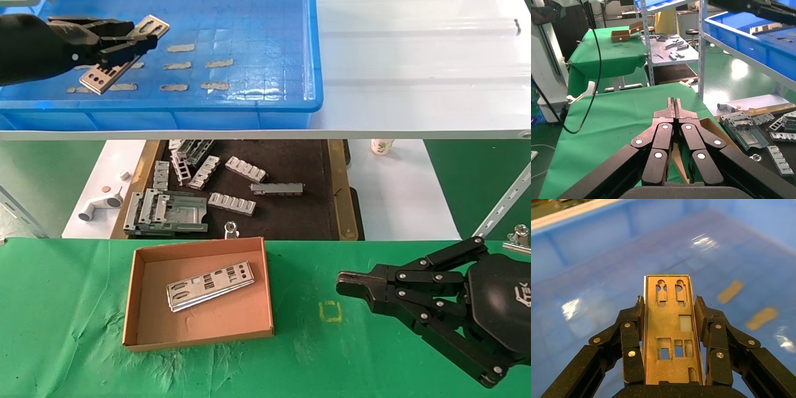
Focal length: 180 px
Estimate the camera's range to the strip @ (672, 327).
(A) 991 mm
(B) 532 mm
(C) 154 mm
(D) 286 mm
(C)
Estimate the camera's range to the tray floor @ (754, 273).
(A) 288 mm
(B) 522 mm
(A)
Estimate the camera's range to point (564, 240).
(A) 1230 mm
(B) 2581 mm
(C) 279 mm
(D) 586 mm
(C)
Estimate the camera's range to point (563, 335).
(A) 229 mm
(B) 128 mm
(C) 409 mm
(D) 732 mm
(A)
Estimate the camera's range to point (564, 377).
(A) 251 mm
(B) 78 mm
(C) 140 mm
(D) 44 mm
(B)
Estimate the camera's range to point (586, 270).
(A) 2307 mm
(B) 595 mm
(C) 1171 mm
(D) 302 mm
(D)
How far is it from point (663, 312) over to the tray floor @ (754, 273)?
(A) 199 mm
(B) 427 mm
(C) 915 mm
(D) 1963 mm
(A)
Find which of point (775, 256) and point (663, 312) lies farther from the camera.
(A) point (775, 256)
(B) point (663, 312)
(A)
